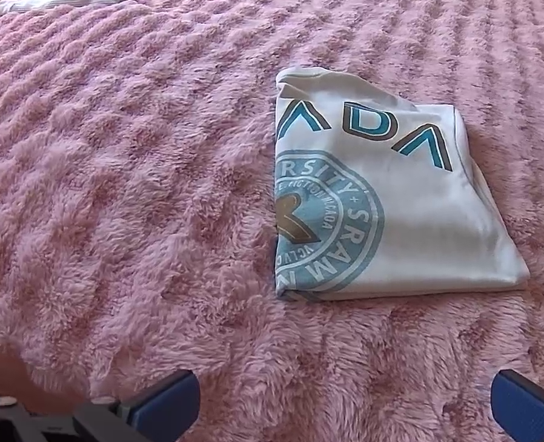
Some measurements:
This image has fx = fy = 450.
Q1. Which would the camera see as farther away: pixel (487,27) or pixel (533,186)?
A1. The farther one is pixel (487,27).

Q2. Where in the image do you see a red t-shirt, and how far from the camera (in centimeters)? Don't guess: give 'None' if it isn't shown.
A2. None

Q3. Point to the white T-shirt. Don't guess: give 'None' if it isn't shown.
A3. (391,197)

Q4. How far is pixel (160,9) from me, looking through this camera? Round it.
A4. Approximately 84 centimeters.

